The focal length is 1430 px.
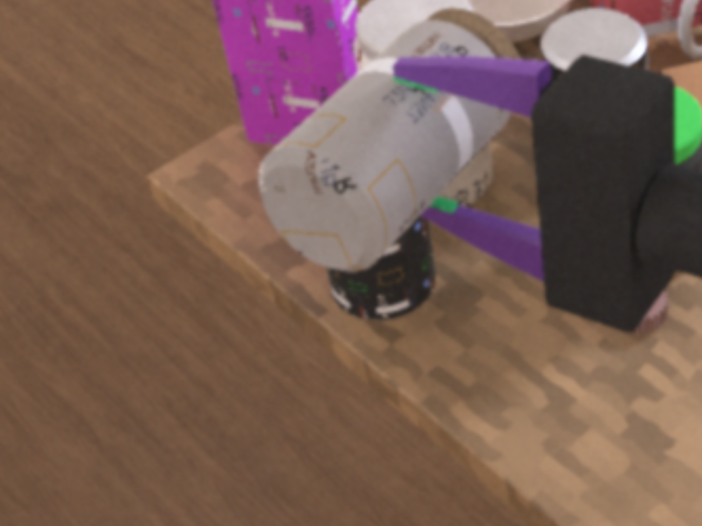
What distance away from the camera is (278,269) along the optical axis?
1034 mm

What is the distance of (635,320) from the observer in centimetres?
65.5

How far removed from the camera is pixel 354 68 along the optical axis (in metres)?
1.061

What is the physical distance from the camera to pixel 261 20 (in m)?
1.037

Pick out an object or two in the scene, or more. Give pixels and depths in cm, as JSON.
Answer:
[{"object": "jar", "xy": [381, 148], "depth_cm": 65.2}]
